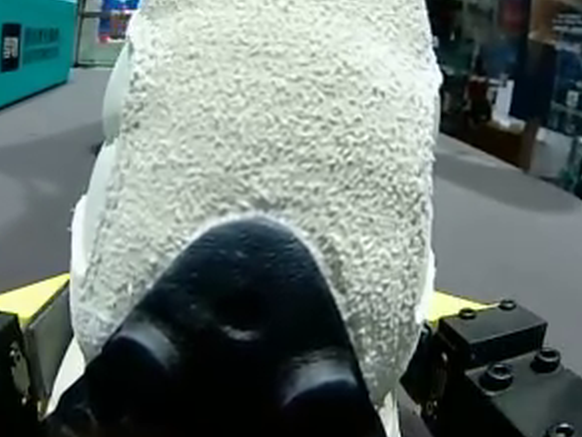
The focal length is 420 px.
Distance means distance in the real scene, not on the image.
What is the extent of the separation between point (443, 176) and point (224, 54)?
36.4 centimetres

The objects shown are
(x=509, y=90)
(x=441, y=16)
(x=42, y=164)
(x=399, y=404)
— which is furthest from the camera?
(x=509, y=90)

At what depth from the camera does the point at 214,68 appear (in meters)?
0.064

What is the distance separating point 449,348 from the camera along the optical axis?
0.080 metres

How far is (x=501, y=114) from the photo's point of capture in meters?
3.371

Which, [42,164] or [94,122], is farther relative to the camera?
[94,122]

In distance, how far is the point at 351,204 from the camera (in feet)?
0.216

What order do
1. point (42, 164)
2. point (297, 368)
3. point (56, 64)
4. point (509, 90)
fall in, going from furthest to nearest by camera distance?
1. point (509, 90)
2. point (56, 64)
3. point (42, 164)
4. point (297, 368)

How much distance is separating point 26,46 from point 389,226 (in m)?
0.519

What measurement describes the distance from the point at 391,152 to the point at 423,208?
1.1cm

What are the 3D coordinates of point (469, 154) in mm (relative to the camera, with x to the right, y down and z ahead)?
(234, -74, 512)

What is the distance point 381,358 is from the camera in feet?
0.231

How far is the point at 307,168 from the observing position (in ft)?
0.212

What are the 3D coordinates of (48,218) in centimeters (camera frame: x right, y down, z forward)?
(-12.3, 0.5, 19.3)

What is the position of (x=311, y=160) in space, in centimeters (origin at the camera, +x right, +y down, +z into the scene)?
(0.3, -0.9, 6.5)

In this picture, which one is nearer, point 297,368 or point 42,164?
point 297,368

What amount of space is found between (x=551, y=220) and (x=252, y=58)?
1.077 feet

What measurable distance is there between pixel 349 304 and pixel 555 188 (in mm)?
448

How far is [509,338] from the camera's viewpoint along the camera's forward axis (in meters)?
0.075

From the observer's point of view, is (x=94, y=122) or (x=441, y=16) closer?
(x=94, y=122)

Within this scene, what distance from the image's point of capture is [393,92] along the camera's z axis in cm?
6.7

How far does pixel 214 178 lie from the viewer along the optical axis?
0.064 metres

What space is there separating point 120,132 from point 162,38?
18mm
